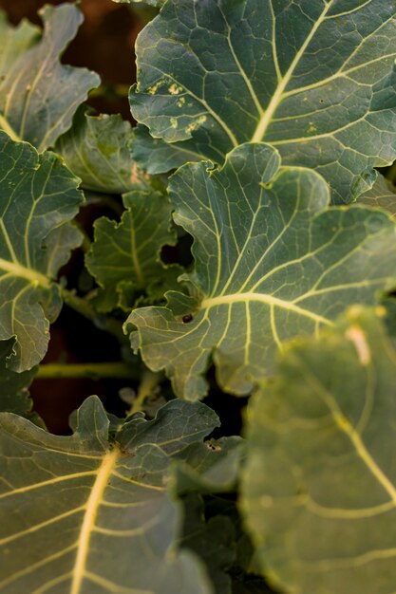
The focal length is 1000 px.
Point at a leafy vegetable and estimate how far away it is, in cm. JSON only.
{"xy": [133, 251], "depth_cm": 69.7}
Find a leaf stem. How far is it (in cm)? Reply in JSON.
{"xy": [87, 371], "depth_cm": 74.2}
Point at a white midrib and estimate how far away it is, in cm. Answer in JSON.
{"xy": [263, 301], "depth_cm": 56.0}
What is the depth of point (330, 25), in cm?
61.2
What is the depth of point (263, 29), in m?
0.617
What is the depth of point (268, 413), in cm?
45.0
